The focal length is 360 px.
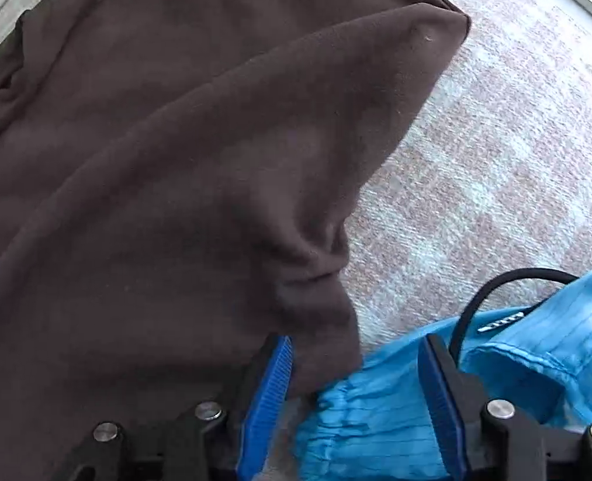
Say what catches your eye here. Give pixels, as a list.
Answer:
- blue jacket cuff (371,438)

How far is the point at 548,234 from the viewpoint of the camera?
0.146 metres

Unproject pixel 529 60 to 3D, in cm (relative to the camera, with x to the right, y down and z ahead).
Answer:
(14.1, -11.6, 17.1)

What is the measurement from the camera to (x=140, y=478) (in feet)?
0.221

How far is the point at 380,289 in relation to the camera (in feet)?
0.494

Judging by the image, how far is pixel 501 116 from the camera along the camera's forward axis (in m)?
0.163

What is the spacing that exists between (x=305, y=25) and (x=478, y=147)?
0.105m

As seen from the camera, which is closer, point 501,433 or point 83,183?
point 501,433

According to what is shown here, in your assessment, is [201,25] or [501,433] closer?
[501,433]

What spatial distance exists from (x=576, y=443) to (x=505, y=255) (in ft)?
0.352

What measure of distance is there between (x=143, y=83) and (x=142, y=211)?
0.064m

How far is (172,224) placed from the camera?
0.445 feet

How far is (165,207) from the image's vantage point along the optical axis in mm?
135

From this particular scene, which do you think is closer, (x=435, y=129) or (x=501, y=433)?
(x=501, y=433)

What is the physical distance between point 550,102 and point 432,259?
12.7 centimetres

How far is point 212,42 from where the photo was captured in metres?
0.152

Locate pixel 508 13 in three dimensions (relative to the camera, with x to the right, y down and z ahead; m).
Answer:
(0.139, -0.160, 0.181)

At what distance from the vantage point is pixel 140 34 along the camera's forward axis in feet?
0.514
